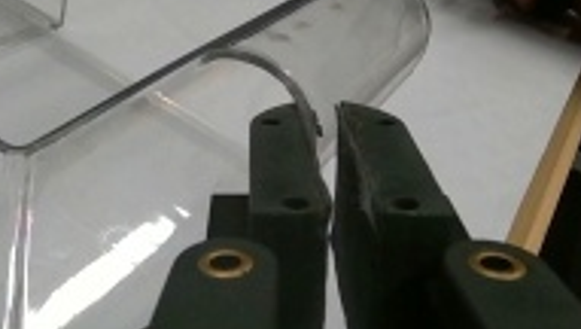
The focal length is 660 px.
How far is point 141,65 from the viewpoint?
0.27 metres

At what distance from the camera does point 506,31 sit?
41.5cm

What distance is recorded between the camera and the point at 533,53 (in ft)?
1.31

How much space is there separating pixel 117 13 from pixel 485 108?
18.1 cm

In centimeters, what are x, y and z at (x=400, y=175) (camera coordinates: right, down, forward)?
(1.4, 0.1, 8.8)

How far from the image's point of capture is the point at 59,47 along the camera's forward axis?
0.26m

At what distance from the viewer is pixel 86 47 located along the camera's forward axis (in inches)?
10.58

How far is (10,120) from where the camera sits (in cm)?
22.3

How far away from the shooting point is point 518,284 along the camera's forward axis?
7.0 centimetres

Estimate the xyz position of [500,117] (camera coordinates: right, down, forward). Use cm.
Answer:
(10.1, -2.3, 32.5)

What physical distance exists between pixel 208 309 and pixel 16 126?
0.18m

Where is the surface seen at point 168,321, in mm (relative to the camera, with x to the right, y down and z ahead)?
(-12, 15, 63)

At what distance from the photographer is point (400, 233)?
7.9 centimetres

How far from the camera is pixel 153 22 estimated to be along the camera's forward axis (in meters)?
0.28
